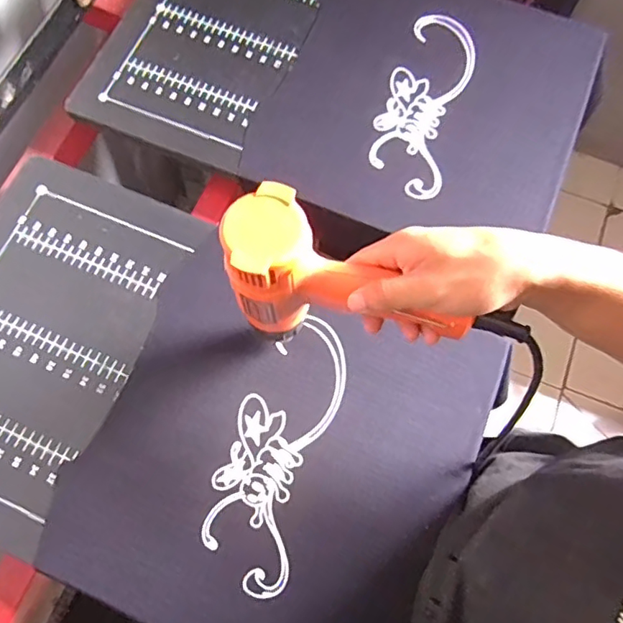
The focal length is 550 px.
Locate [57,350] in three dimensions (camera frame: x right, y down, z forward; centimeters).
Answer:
(-27.3, 4.2, 57.1)

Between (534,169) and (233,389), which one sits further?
(534,169)

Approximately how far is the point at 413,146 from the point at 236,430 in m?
0.407

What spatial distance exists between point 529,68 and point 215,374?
574 mm

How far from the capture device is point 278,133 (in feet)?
2.283

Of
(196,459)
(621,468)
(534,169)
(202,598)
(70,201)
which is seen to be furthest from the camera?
(534,169)

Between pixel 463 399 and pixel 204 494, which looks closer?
pixel 204 494

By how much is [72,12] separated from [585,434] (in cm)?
156.4

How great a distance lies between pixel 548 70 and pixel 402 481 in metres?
0.569

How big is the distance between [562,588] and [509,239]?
0.693 feet

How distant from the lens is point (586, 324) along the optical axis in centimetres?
38.9

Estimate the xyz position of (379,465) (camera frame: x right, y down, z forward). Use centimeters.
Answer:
(6.6, 15.6, 55.8)

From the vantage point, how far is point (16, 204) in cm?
63.2

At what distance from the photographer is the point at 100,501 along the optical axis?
0.520m

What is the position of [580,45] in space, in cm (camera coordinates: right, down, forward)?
(35.5, -35.2, 78.4)

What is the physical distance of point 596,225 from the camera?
6.213 ft

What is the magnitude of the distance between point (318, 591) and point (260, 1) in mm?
747

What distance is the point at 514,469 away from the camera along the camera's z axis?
536 mm

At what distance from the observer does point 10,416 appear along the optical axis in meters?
0.539

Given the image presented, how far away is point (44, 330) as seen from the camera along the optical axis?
22.74 inches

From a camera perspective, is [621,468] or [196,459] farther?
[196,459]

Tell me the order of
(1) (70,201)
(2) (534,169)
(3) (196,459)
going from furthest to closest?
(2) (534,169), (1) (70,201), (3) (196,459)

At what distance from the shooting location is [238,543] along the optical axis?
0.516 m
